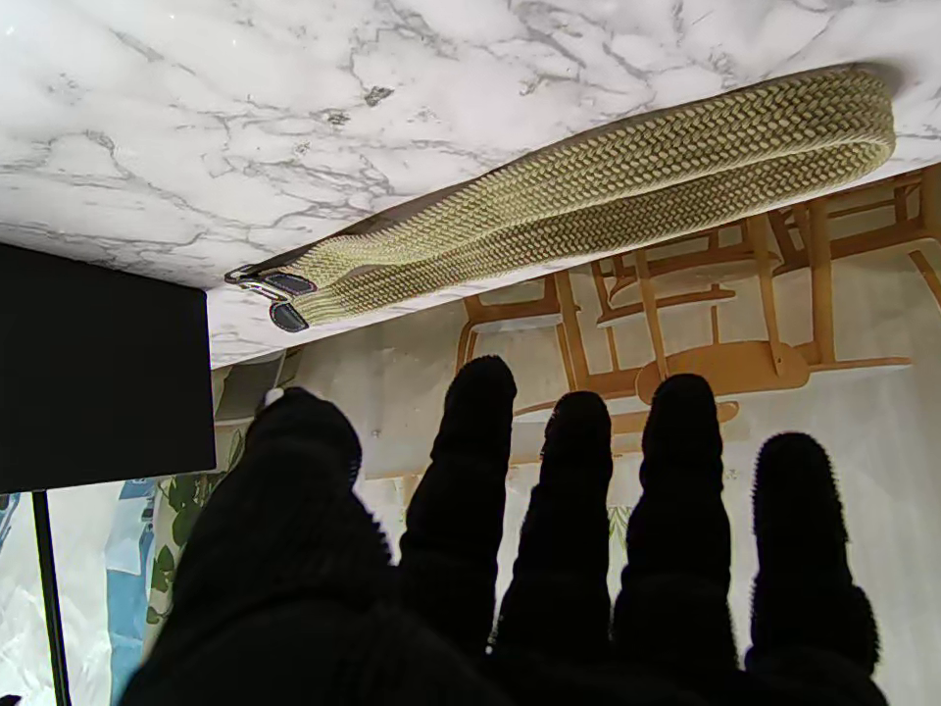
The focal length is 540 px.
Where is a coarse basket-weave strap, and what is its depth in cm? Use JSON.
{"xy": [697, 165], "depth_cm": 25.9}
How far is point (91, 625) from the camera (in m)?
1.658
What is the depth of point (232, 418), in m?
0.932
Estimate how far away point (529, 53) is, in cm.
20.7
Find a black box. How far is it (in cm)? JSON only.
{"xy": [66, 341], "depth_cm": 34.6}
